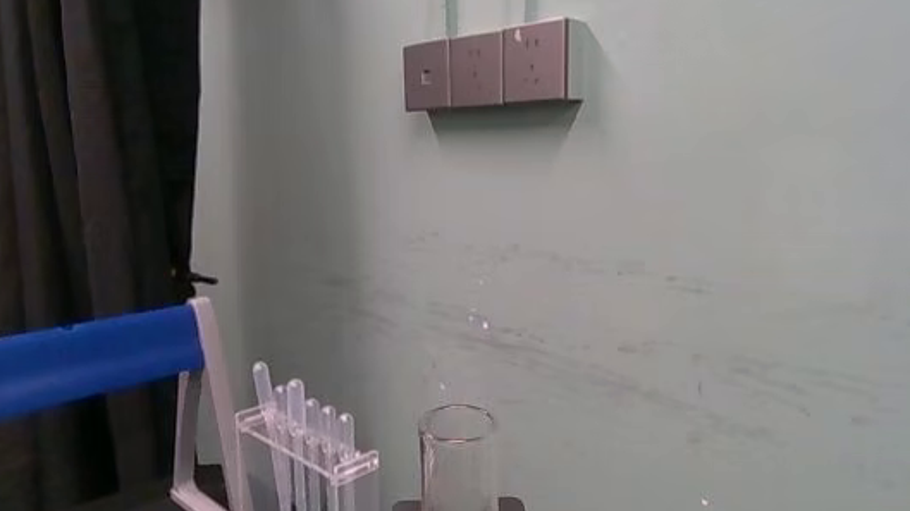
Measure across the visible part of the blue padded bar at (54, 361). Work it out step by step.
Real size ≈ 7.0 cm
Endpoints: (48, 329), (63, 401)
Size in the image = √((63 − 48)² + (401 − 329)²) = 74 px
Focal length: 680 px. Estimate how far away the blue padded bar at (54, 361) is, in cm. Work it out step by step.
Distance from the camera = focal length × real size / size in the image = 680 × 7.0 / 74 = 64.3 cm
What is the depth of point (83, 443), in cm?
112.5
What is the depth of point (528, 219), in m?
0.87
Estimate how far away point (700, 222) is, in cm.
70.6
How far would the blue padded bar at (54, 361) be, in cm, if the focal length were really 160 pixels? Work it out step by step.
Distance from the camera = focal length × real size / size in the image = 160 × 7.0 / 74 = 15.1 cm
